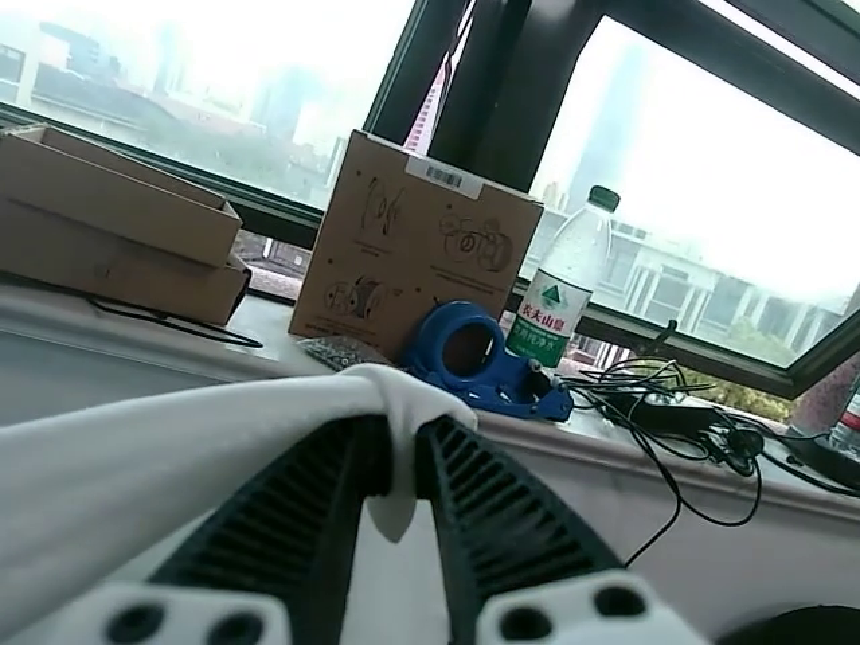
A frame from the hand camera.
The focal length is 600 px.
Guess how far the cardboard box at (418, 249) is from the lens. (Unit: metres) about 0.514 m
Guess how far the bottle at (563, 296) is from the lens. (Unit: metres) about 0.598 m
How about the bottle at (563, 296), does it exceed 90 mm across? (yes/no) no
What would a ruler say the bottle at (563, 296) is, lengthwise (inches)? about 6.9 in
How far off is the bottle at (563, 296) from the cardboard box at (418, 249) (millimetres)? about 167 mm
